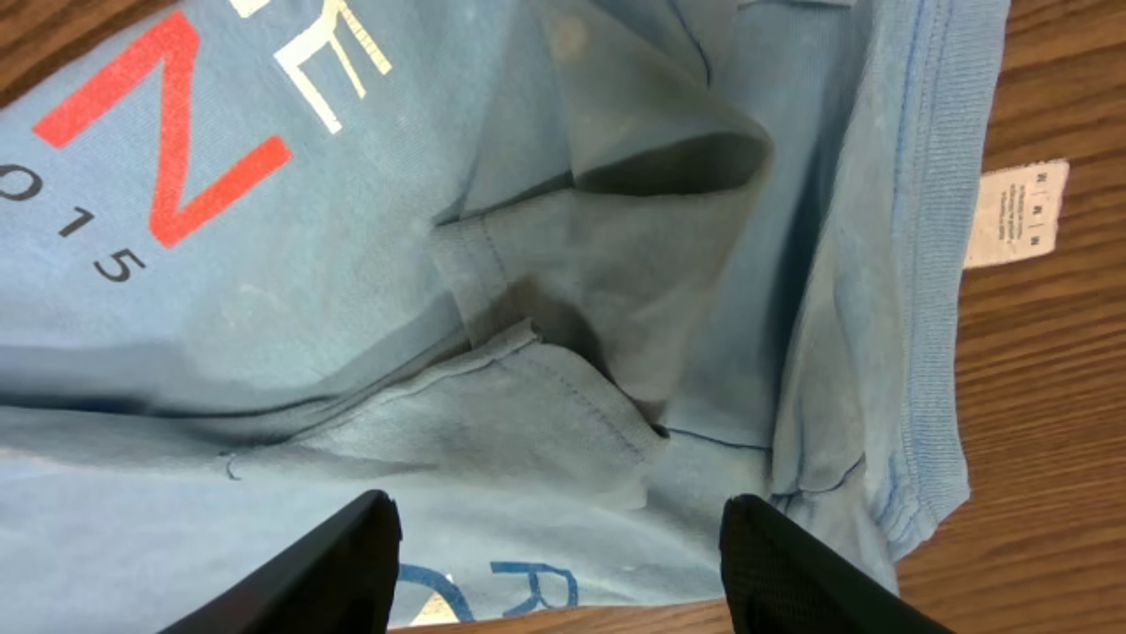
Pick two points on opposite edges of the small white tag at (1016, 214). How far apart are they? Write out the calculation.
Real size: about 2.6 cm
Opposite edges: (1008, 262), (1025, 167)
Size in the image = sqrt((1025 - 1008)^2 + (262 - 167)^2) = 97 px
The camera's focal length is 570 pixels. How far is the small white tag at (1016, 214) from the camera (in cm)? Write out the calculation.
Distance from the camera = focal length * real size / size in the image = 570 * 2.6 / 97 = 15.3 cm
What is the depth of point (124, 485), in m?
0.208
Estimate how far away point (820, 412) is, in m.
0.168
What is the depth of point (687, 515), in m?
0.193
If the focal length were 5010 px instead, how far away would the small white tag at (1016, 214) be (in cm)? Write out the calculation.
Distance from the camera = focal length * real size / size in the image = 5010 * 2.6 / 97 = 134.3 cm
